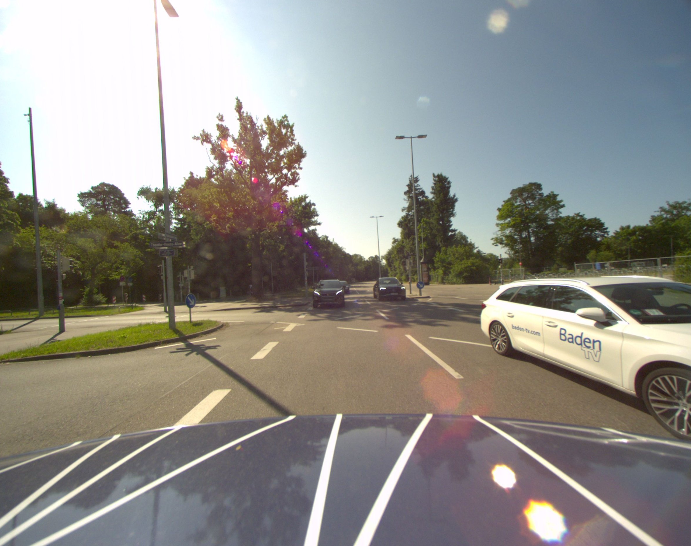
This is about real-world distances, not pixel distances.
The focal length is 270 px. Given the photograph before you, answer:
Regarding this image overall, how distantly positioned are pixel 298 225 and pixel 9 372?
20.8 metres

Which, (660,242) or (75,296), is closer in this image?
(75,296)

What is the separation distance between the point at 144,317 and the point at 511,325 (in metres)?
19.1

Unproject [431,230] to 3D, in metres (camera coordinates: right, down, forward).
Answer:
(20.42, -10.08, 64.36)

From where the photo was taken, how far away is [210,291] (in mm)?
36361

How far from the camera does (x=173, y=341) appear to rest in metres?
7.63

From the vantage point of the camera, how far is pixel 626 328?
3.31 m

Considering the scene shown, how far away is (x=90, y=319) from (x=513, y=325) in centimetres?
2194

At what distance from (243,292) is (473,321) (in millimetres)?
36662

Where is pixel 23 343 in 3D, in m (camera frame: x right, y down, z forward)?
(-11.44, 2.52, 9.11)

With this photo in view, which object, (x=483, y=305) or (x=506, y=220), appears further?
(x=506, y=220)

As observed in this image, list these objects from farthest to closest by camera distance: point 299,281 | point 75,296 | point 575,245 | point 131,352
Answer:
1. point 575,245
2. point 299,281
3. point 75,296
4. point 131,352

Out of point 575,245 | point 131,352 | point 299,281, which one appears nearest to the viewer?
point 131,352

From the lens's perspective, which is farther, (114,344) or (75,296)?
(75,296)

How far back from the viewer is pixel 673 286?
19.0 meters

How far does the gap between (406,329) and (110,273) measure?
4609cm

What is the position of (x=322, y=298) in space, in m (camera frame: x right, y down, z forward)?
(-1.30, 1.41, 14.55)

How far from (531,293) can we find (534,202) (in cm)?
7506

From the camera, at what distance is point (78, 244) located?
102 feet

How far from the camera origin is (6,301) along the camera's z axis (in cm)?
3808

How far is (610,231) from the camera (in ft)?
248

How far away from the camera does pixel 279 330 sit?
9.08 m

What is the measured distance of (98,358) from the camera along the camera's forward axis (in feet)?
21.0
